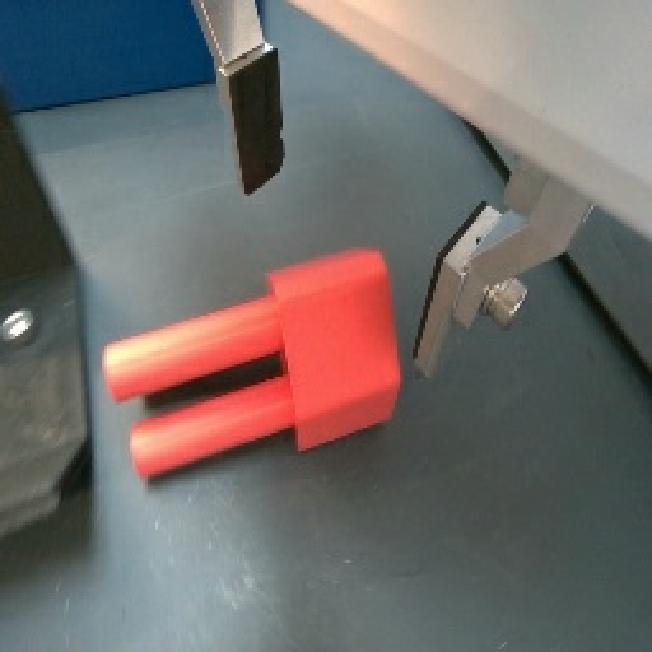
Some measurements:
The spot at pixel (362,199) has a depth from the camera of 0.235 m.
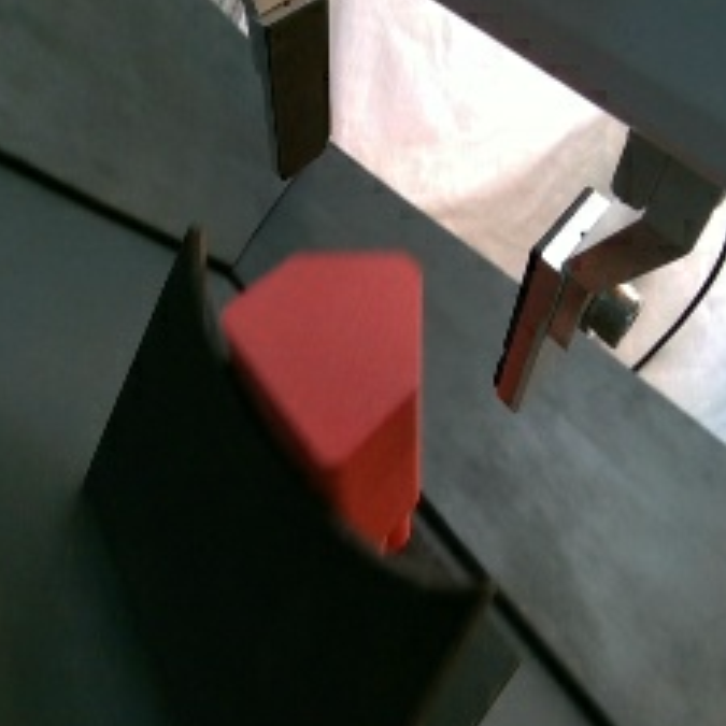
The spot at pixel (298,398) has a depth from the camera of 0.121 m.
